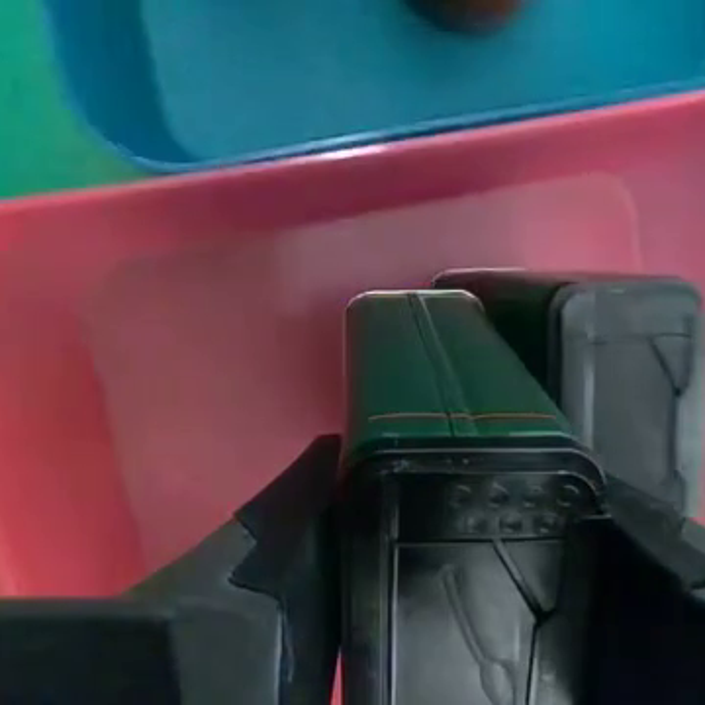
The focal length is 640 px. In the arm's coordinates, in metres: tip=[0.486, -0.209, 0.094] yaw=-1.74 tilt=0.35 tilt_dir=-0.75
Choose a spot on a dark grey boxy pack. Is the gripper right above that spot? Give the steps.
Dark grey boxy pack: at (457, 392)
Going straight down, the gripper lands at: (433, 464)
Gap right in the picture ~ -0.004 m
Gap up in the picture ~ 0.016 m
Picture right, in the arm's axes = (cos(yaw), sin(yaw)) = (cos(-1.74), sin(-1.74)) = (-0.168, -0.986)
Picture up, in the arm's axes = (-sin(yaw), cos(yaw)) = (0.986, -0.168)
Move = gap right * picture right + gap up * picture up = -0.004 * (-0.168, -0.986) + 0.016 * (0.986, -0.168) = (0.016, 0.001) m
Goal = tip + move = (0.486, -0.209) + (0.016, 0.001) = (0.502, -0.208) m
Length of the move = sqrt(0.016**2 + 0.001**2) = 0.016 m
Lined up (within 0.02 m)? 0.016 < 0.02, so yes
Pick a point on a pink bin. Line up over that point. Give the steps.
Pink bin: at (134, 312)
Going straight down, the gripper lands at: (433, 464)
Gap right in the picture ~ -0.062 m
Gap up in the picture ~ 0.026 m
Picture right, in the arm's axes = (cos(yaw), sin(yaw)) = (cos(-1.74), sin(-1.74)) = (-0.168, -0.986)
Picture up, in the arm's axes = (-sin(yaw), cos(yaw)) = (0.986, -0.168)
Move = gap right * picture right + gap up * picture up = -0.062 * (-0.168, -0.986) + 0.026 * (0.986, -0.168) = (0.036, 0.057) m
Goal = tip + move = (0.486, -0.209) + (0.036, 0.057) = (0.522, -0.152) m
Length of the move = sqrt(0.036**2 + 0.057**2) = 0.067 m
Lined up before the move (within 0.02 m)? 0.067 >= 0.02, so no
